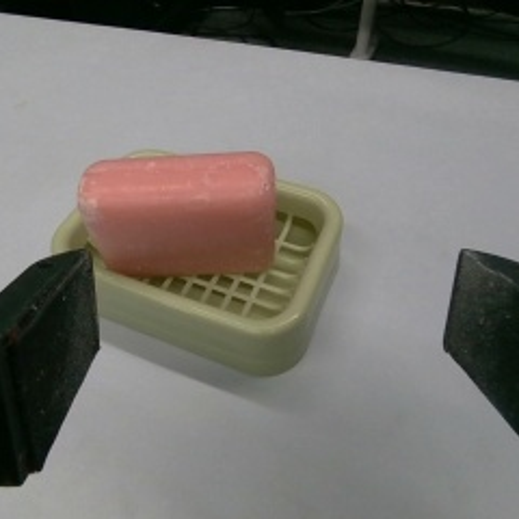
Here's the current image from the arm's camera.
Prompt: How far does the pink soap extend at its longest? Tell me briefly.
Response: I'd put the pink soap at 0.073 m.

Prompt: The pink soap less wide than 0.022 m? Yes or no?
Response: no

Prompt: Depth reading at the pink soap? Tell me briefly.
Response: Close to 0.179 m.

